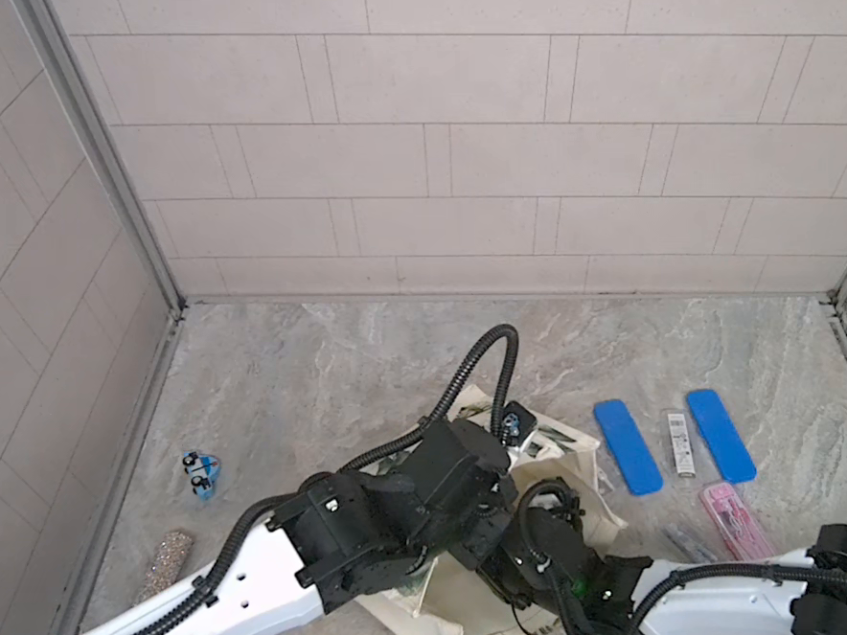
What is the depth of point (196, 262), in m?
1.185
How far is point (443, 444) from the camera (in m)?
0.505
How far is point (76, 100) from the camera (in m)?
0.932
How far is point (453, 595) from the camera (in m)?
0.822
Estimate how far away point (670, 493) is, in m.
0.974
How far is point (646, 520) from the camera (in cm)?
95.6
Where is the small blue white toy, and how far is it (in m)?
(205, 471), 0.970 m
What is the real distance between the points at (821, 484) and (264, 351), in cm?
85.5
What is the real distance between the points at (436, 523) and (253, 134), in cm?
71.9
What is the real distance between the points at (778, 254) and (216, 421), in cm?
94.3
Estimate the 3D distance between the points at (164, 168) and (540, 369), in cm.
64.4
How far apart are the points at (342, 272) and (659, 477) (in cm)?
61.5
